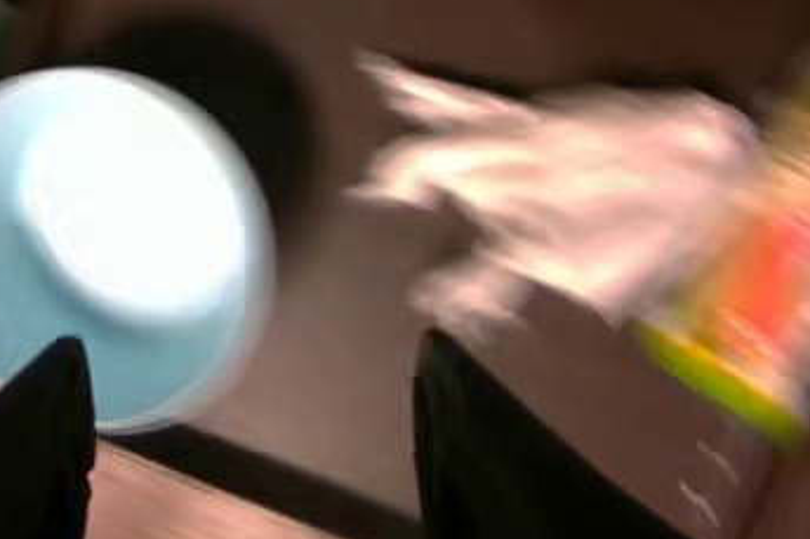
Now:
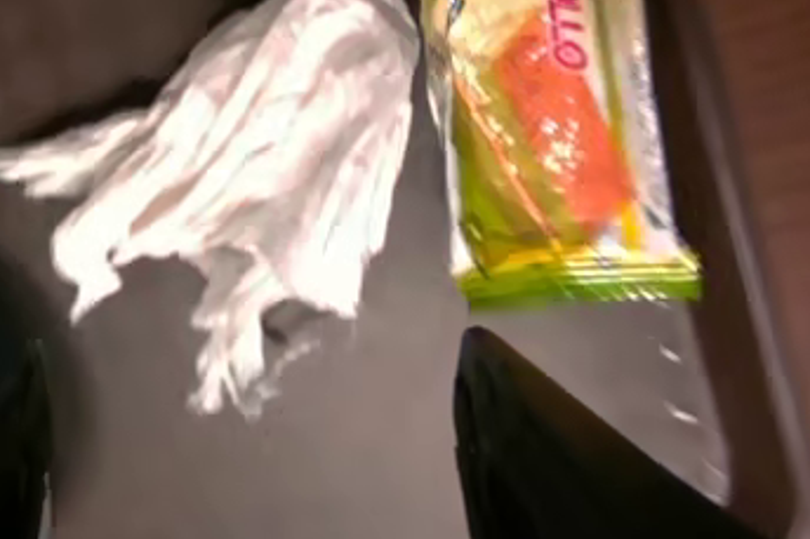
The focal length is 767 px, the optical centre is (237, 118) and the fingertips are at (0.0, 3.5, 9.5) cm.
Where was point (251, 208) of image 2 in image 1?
[553, 213]
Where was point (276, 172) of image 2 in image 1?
[584, 201]
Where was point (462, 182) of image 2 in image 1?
[700, 285]
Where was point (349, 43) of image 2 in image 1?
[699, 156]
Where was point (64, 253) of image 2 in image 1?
[405, 157]
